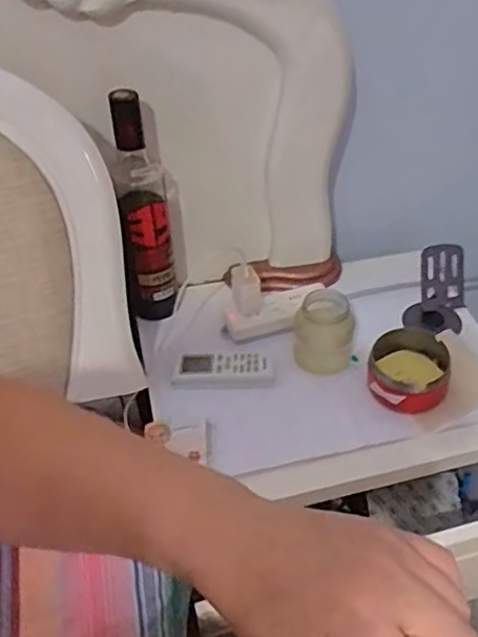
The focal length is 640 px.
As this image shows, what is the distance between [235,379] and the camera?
30.84 inches

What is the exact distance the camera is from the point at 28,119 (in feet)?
2.16

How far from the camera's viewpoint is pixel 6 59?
2.354ft

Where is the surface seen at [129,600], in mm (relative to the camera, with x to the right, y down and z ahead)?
(-100, 267, 622)

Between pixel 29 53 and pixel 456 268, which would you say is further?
pixel 456 268

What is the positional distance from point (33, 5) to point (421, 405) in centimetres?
58.5

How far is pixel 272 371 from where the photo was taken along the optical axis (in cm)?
78.5

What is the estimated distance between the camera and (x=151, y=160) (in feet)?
2.48

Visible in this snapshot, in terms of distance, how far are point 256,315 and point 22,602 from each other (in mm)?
410

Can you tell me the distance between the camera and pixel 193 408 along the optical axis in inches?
30.24

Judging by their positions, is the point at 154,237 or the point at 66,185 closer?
the point at 66,185

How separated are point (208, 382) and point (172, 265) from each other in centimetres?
15.6

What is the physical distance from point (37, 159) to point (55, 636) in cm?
45.4

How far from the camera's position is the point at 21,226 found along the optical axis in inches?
25.67

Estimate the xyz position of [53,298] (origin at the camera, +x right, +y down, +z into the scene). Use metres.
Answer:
(-0.188, -0.020, 0.697)

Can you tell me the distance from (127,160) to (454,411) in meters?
0.48

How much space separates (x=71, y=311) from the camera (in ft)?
2.34

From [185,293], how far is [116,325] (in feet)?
0.64

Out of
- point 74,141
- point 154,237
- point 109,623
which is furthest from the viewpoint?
point 154,237

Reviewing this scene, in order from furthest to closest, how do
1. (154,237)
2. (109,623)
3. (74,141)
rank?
(154,237) → (74,141) → (109,623)

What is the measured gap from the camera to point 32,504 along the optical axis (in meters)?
0.34

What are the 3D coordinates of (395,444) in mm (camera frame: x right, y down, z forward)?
(180, 144, 717)
